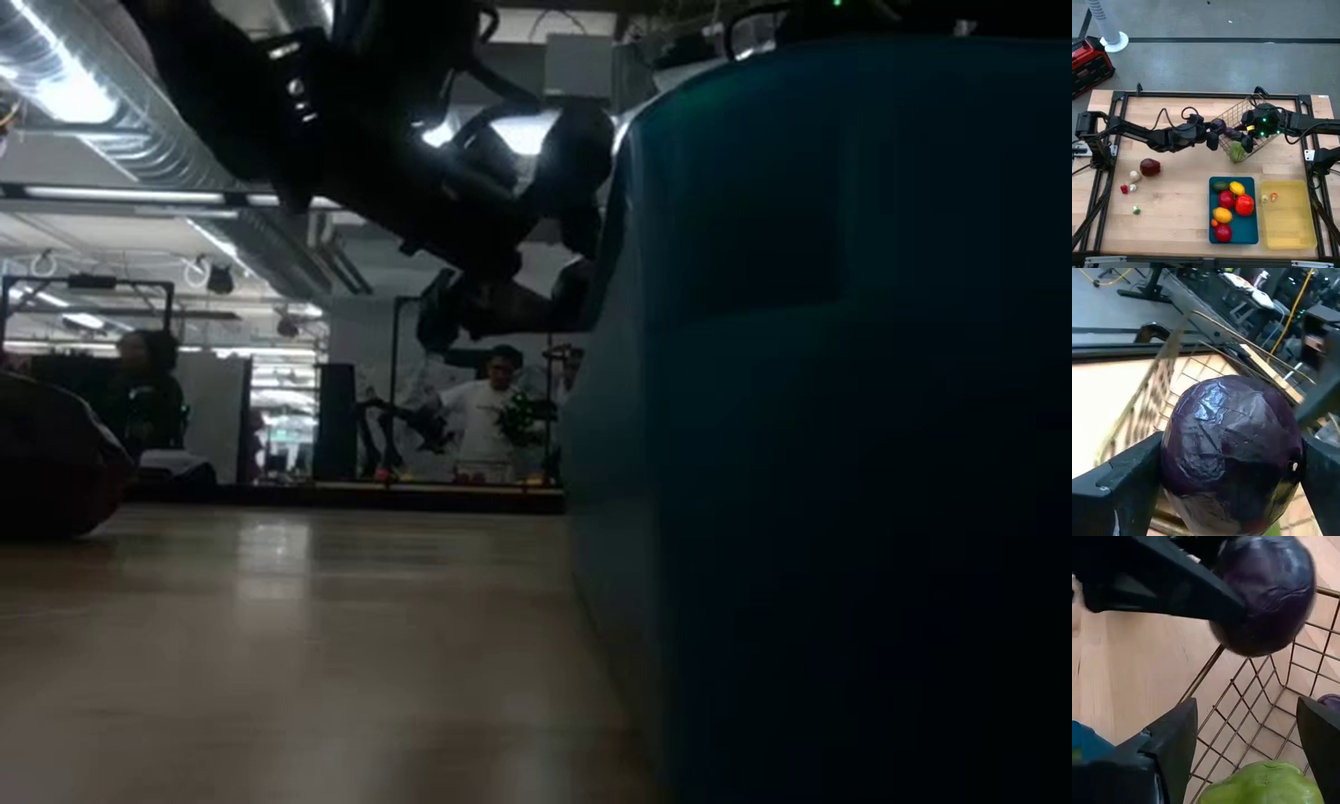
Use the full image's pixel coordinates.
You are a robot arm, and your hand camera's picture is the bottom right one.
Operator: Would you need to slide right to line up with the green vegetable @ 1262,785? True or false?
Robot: true
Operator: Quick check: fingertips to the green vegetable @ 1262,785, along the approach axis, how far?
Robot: approx. 4.1 centimetres
